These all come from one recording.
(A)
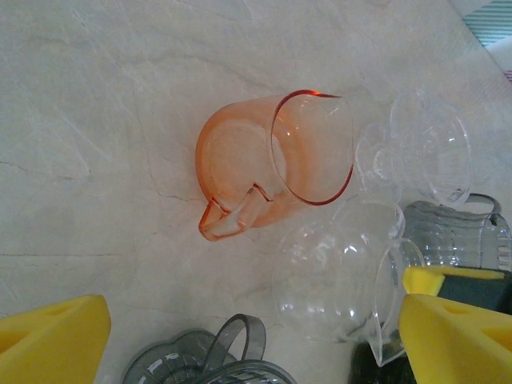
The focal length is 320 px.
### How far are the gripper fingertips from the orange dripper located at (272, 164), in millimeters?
The gap is 105 millimetres.

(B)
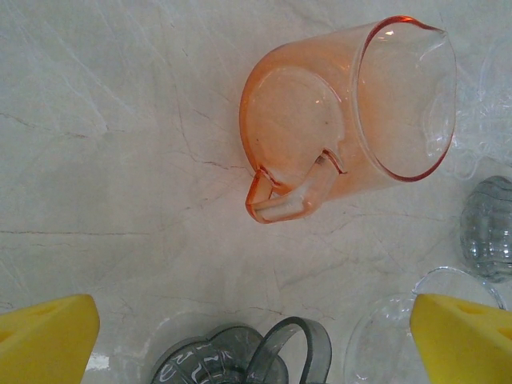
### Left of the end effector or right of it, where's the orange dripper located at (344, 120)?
Right, as far as I can tell.

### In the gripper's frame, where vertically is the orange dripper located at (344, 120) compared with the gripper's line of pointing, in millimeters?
Looks like 42 millimetres up.

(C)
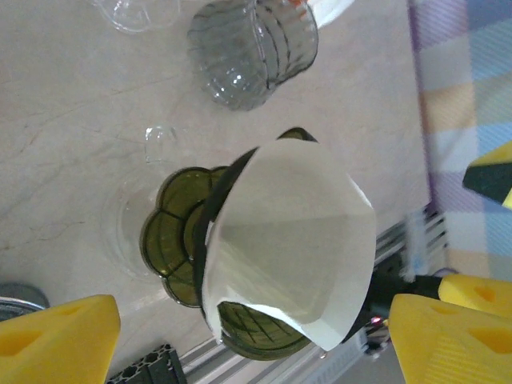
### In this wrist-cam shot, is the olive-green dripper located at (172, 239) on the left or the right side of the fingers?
The answer is left.

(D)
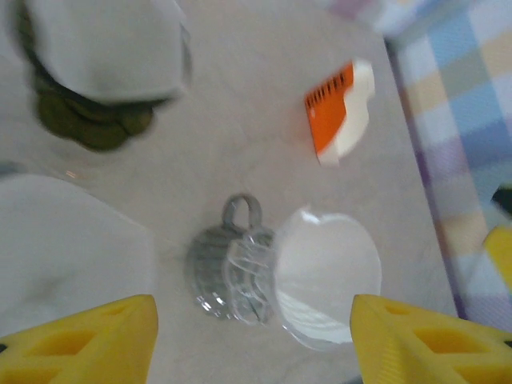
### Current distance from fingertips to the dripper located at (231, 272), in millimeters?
Looks like 193 millimetres.

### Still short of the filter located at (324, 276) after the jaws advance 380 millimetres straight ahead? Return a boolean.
False

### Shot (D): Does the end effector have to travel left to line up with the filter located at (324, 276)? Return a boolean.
False

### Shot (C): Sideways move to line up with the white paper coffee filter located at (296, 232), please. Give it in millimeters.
Close to 27 millimetres to the right.

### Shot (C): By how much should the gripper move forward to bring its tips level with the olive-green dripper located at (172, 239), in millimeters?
Approximately 94 millimetres.

